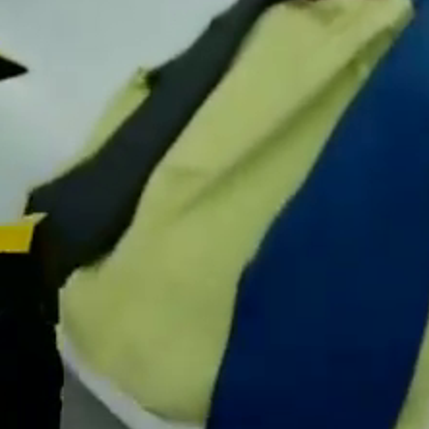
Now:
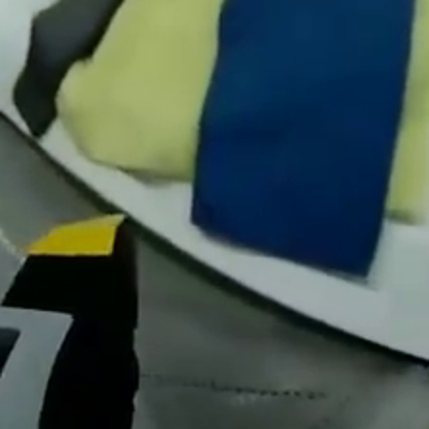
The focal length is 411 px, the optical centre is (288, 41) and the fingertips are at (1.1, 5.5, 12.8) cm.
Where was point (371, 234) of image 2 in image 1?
out of view
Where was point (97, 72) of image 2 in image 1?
[102, 291]
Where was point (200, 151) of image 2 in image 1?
[213, 404]
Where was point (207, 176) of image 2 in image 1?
out of view
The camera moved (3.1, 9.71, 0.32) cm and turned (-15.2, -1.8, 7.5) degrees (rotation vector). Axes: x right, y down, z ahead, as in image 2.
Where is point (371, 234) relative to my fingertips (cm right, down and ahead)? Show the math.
Match in image 1: out of view, so can't triangulate
Depth by eye ≈ 13.6 cm
Right of the camera ≈ 3.0 cm
Down from the camera ≈ 7.0 cm
From the fingertips = (right, down, depth) - fingertips = (3.0, 7.0, 13.6) - (1.1, 5.5, 12.8) = (1.9, 1.5, 0.8) cm
Between the fingers? maybe
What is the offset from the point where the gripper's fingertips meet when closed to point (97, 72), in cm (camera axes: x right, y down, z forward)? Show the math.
Match in image 1: (102, 291)
Lens distortion: too large to triangulate
Depth by eye ≈ 24.9 cm
Right of the camera ≈ -12.6 cm
Down from the camera ≈ 2.0 cm
From the fingertips = (right, down, depth) - fingertips = (-12.6, 2.0, 24.9) - (1.1, 5.5, 12.8) = (-13.7, -3.5, 12.1) cm
Between the fingers? no
